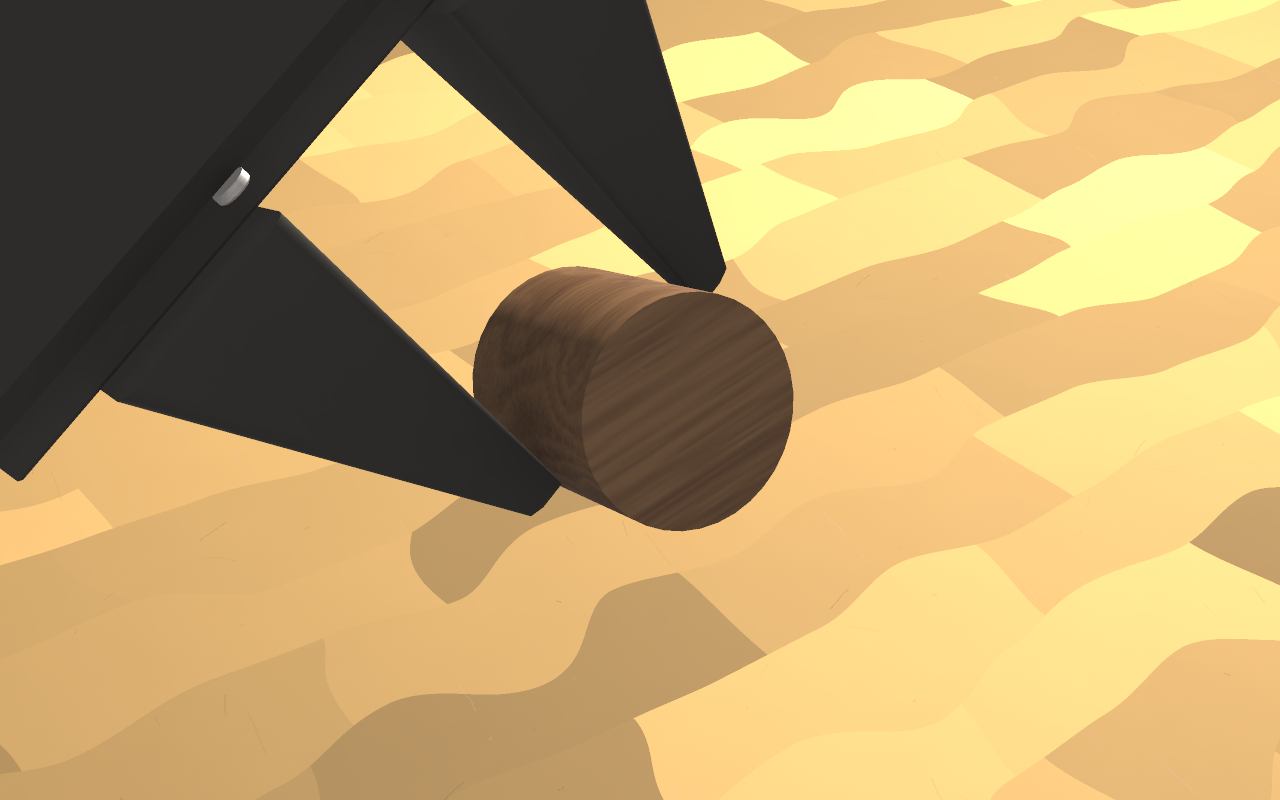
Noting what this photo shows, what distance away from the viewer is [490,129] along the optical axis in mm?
1157

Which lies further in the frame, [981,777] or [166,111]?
[981,777]

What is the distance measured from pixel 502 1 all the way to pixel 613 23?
1.7cm

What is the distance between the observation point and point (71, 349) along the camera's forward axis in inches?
8.17

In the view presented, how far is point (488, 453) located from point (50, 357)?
0.059 m

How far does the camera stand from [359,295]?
22.0 cm

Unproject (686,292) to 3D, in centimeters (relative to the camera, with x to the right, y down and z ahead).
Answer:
(0.6, -1.4, 23.4)

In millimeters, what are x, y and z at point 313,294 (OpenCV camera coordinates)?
(-39, -13, 216)

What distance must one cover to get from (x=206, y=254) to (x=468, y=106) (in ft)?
3.229

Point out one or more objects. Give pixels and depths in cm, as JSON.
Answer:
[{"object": "cylinder", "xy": [639, 392], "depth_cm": 23.3}]

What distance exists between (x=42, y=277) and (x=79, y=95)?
0.81 inches

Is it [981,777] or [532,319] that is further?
[981,777]

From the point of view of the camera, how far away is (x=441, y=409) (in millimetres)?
232

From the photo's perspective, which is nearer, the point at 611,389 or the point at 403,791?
the point at 611,389

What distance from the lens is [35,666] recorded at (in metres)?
0.730

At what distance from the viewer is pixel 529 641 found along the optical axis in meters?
0.750

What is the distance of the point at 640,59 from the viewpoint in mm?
235

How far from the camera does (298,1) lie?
21.0cm
